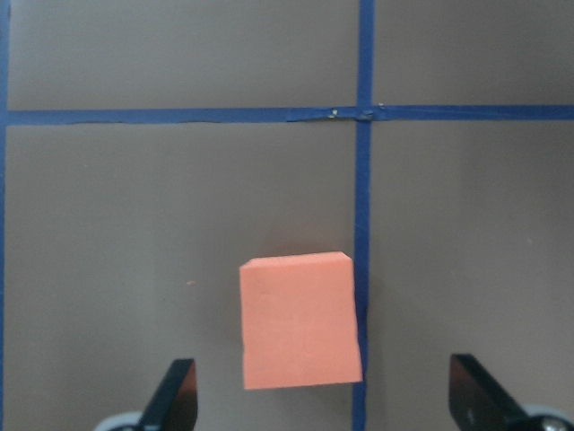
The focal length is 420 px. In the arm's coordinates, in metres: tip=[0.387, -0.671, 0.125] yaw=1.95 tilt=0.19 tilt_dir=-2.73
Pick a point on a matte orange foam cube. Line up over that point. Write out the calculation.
Matte orange foam cube: pixel (298, 298)
Spot straight below the gripper: (314, 339)
Offset right in the image ≈ -0.008 m
Offset up in the image ≈ 0.020 m
Image right, in the arm's axes = (cos(yaw), sin(yaw)) = (cos(1.95), sin(1.95)) = (-0.370, 0.929)
Image up, in the arm's axes = (-sin(yaw), cos(yaw)) = (-0.929, -0.370)
Move = offset right × image right + offset up × image up = -0.008 × (-0.370, 0.929) + 0.020 × (-0.929, -0.370) = (-0.016, -0.015) m
Goal = tip + move = (0.387, -0.671) + (-0.016, -0.015) = (0.371, -0.686) m
Length of the move = √((-0.016)² + (-0.015)²) = 0.022 m
Lined up to begin with (within 0.02 m)? 0.022 ≥ 0.02, so no
